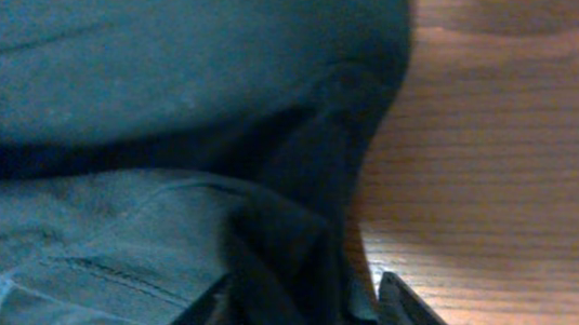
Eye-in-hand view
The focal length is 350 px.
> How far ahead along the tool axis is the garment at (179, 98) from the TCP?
About 1.9in
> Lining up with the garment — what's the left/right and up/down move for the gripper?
Left: 1.8in; up: 1.7in
